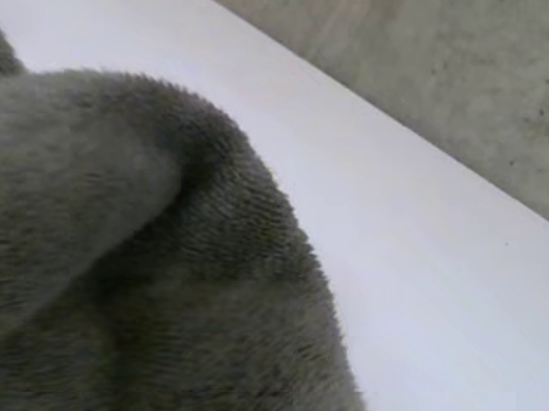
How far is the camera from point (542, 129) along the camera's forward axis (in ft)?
2.01

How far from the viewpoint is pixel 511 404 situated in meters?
0.43

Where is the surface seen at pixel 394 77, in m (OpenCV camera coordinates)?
(0.110, -0.120, 0.651)

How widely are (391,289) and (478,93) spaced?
0.25 meters

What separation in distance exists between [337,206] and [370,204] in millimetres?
32

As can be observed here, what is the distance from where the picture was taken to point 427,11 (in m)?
0.62

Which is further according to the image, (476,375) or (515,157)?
(515,157)

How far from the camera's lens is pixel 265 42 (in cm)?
67.4

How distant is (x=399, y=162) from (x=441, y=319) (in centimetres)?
17.3

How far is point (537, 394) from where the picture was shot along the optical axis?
44.5 centimetres

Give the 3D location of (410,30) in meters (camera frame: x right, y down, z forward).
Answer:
(0.122, -0.159, 0.633)

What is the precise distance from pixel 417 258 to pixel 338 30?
26.6 cm

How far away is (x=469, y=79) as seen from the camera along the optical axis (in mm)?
624

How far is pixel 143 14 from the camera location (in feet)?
1.99

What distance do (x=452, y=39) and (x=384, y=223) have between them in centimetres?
21.1

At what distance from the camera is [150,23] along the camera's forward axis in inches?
23.50

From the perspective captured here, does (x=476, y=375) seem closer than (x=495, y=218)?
Yes

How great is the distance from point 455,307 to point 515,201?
200 mm

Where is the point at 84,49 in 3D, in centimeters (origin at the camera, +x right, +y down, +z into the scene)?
(-14.7, -12.1, 51.2)

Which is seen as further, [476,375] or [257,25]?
[257,25]

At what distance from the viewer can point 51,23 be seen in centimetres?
52.2
